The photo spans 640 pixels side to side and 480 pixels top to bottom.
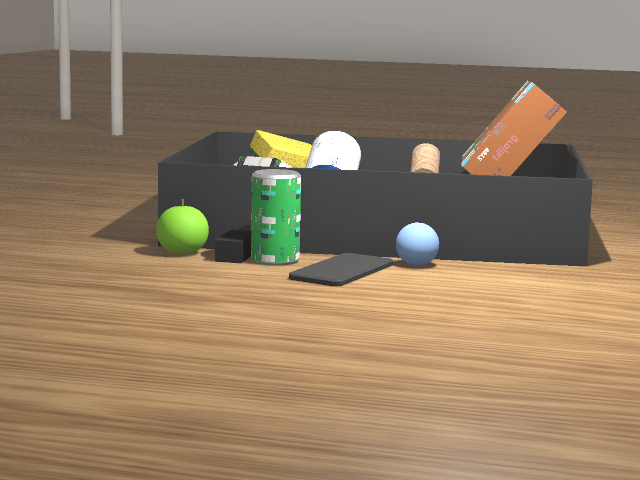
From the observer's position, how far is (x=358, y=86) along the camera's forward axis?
4782 millimetres

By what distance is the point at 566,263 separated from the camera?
5.736ft

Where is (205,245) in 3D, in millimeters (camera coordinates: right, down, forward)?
(-162, 8, 1806)

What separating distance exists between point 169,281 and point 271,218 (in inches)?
6.78

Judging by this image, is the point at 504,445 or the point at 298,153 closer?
the point at 504,445

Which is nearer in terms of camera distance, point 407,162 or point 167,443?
point 167,443

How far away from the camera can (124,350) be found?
130.1 cm

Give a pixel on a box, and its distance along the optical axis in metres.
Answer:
(513, 133), 1.864 metres

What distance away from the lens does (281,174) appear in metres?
1.69

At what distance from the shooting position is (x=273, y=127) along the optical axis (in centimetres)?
335.3

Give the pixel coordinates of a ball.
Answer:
(417, 244)

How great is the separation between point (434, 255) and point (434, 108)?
231.9 centimetres

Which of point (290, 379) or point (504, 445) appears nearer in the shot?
point (504, 445)

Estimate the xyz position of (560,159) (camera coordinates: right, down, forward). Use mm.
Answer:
(398, -133, 2114)

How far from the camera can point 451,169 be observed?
2.14m

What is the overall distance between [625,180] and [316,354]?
141.1 centimetres

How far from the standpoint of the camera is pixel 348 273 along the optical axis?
64.35 inches

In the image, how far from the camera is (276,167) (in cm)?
177.2

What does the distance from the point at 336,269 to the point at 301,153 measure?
0.34 meters
